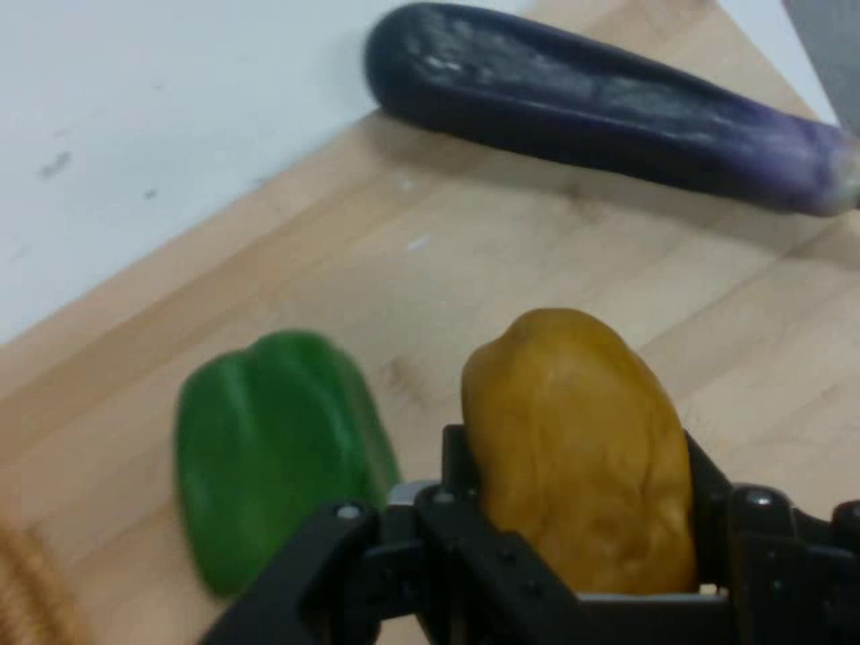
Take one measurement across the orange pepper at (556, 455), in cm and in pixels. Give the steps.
Physical size ≈ 3.9 cm
Edge pixels: (477, 464), (685, 443)
Apparent size = √((685 - 477)² + (464 - 443)²) = 209 px
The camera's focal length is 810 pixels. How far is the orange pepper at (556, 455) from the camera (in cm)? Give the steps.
Depth = focal length · physical size / apparent size = 810 · 3.9 / 209 = 15.1 cm
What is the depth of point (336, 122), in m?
0.338
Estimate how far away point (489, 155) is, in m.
0.328
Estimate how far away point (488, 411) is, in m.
0.155
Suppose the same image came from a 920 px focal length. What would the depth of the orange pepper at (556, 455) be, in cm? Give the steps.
Depth = focal length · physical size / apparent size = 920 · 3.9 / 209 = 17.2 cm
